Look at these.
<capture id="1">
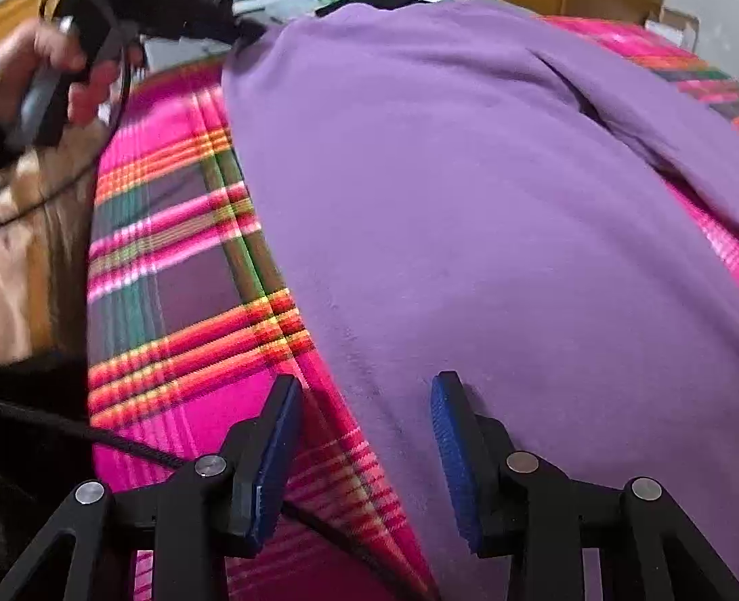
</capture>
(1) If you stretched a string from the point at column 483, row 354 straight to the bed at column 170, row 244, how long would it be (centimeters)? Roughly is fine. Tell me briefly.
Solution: Around 14 centimetres, point to point.
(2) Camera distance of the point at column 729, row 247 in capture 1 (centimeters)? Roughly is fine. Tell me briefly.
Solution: About 16 centimetres.
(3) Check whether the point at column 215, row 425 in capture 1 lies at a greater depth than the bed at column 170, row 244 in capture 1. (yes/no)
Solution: No.
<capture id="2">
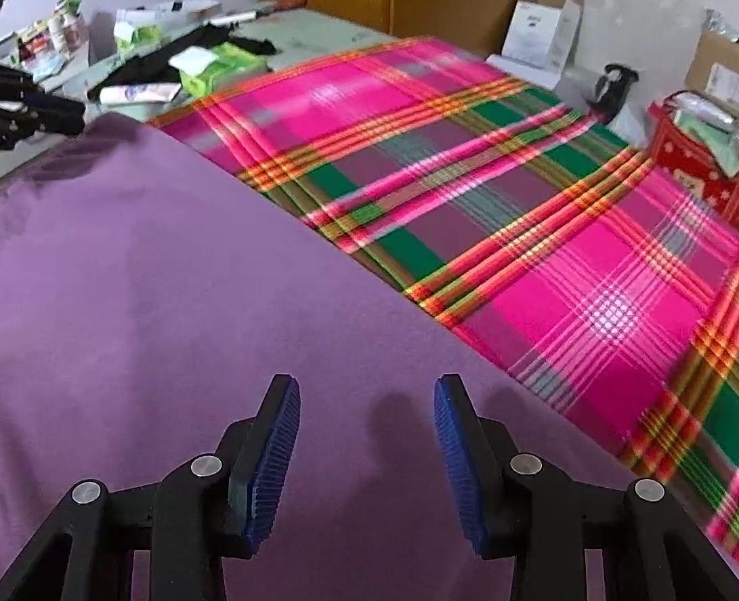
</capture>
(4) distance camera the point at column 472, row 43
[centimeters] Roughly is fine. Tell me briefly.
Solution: Maybe 96 centimetres.
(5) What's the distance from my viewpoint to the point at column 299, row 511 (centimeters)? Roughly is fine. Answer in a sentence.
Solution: Its depth is about 15 centimetres.
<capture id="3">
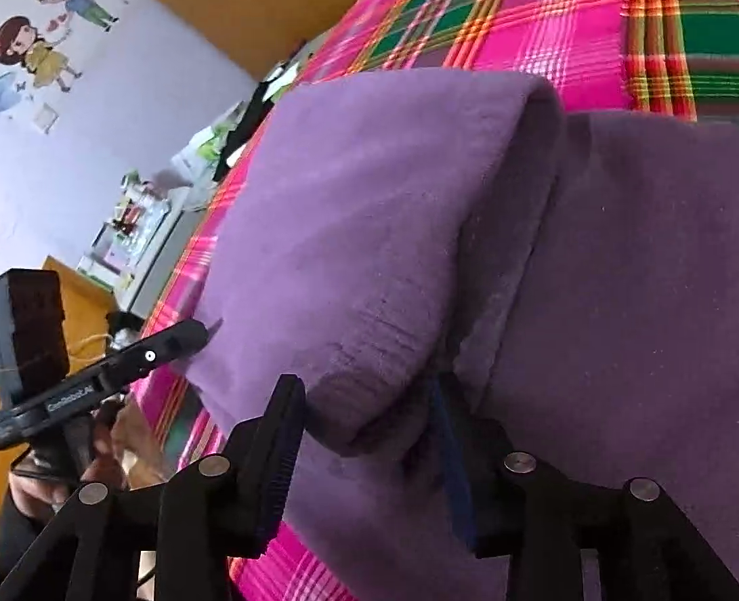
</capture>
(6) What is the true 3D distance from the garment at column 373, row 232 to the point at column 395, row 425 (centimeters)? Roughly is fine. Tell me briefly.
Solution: Around 7 centimetres, point to point.
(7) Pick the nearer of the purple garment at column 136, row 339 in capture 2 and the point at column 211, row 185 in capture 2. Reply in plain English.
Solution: Should be the purple garment at column 136, row 339 in capture 2.
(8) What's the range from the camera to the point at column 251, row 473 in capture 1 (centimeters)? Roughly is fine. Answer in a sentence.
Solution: I'd estimate 8 centimetres.
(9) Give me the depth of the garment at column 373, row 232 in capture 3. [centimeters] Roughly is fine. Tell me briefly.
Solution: Around 14 centimetres.
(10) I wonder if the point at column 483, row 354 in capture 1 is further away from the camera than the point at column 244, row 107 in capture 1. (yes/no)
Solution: No.
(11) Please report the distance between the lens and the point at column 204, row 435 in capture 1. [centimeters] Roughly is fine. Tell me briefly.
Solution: Around 12 centimetres.
